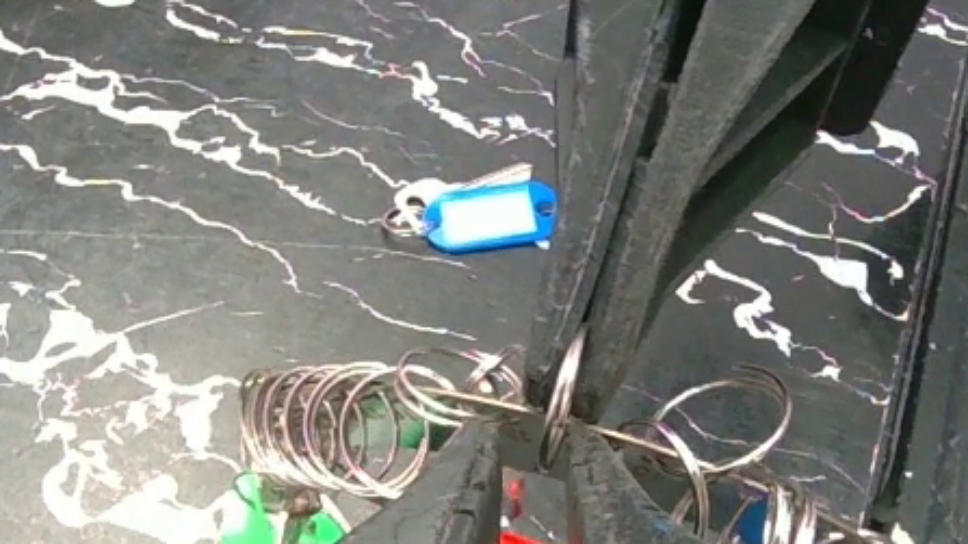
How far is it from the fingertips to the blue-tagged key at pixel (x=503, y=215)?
18 centimeters
